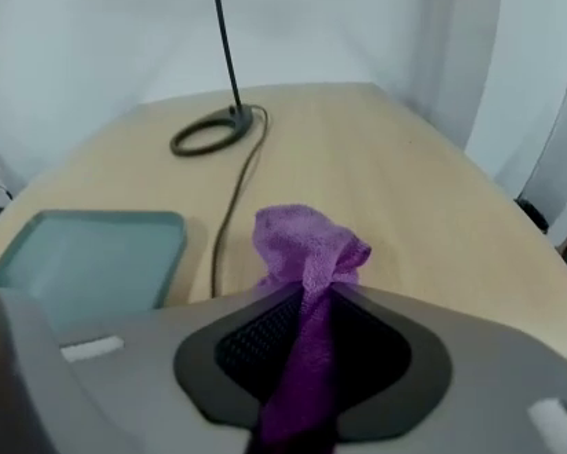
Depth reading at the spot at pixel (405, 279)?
15.2 centimeters
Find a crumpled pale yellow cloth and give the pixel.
I can't answer that: there isn't a crumpled pale yellow cloth in the photo.
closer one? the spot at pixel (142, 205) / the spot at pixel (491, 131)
the spot at pixel (142, 205)
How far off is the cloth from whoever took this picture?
10.8 centimeters
